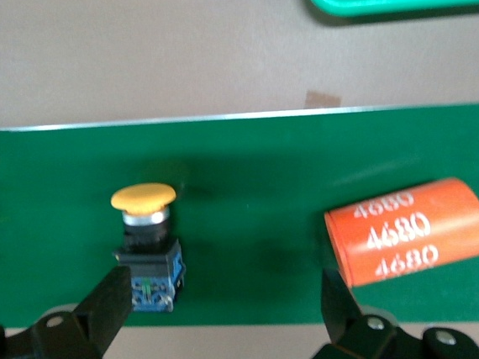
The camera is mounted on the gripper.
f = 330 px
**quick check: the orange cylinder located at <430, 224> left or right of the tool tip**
Right, that's it.

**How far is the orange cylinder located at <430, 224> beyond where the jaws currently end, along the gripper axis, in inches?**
Close to 0.8in.

